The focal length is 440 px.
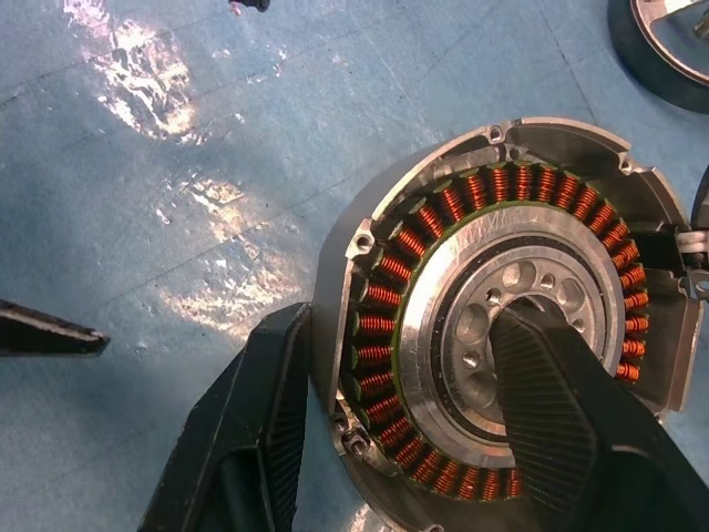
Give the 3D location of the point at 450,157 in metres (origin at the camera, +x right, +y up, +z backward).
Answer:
(0.023, 0.026, -0.104)

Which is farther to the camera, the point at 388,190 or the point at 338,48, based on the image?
the point at 338,48

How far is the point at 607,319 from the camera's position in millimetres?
107

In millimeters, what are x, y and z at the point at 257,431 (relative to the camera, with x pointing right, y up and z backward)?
(-13, -23, -62)

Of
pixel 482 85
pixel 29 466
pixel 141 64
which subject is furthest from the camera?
pixel 482 85

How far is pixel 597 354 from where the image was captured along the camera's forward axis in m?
0.105

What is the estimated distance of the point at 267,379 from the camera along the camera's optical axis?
0.230ft

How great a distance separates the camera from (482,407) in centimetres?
9.9

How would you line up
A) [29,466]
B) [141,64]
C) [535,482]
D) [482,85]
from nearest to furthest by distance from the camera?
[535,482] < [29,466] < [141,64] < [482,85]

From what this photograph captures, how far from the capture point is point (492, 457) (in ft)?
0.329

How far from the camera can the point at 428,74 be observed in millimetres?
147

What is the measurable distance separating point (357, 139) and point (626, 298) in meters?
0.087

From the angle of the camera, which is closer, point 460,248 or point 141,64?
point 460,248

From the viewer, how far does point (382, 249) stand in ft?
0.312

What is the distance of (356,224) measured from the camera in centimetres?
9.4

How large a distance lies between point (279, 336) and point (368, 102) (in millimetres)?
90

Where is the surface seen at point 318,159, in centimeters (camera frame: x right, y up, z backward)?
(-1.0, 3.2, -13.1)

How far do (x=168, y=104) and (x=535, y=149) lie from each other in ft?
0.330

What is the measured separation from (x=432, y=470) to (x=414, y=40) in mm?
133

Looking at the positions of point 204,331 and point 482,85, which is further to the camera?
point 482,85

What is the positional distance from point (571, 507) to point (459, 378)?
3.4 cm

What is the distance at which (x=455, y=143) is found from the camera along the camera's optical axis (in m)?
0.099

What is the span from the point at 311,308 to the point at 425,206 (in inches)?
1.39
